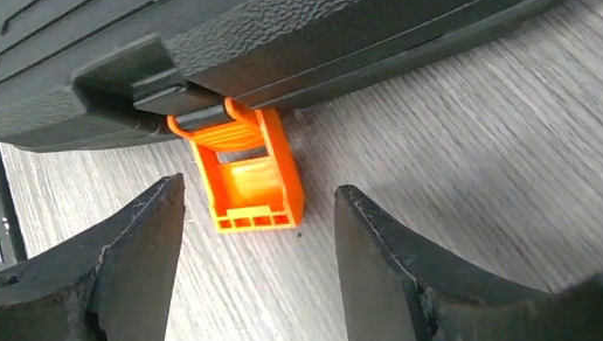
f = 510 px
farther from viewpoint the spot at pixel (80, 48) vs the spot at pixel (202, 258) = the spot at pixel (202, 258)
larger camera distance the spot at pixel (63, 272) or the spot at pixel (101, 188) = the spot at pixel (101, 188)
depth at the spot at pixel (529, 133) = 140mm
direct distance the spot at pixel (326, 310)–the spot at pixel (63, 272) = 110mm
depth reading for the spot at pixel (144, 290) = 102mm
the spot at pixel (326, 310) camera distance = 173mm
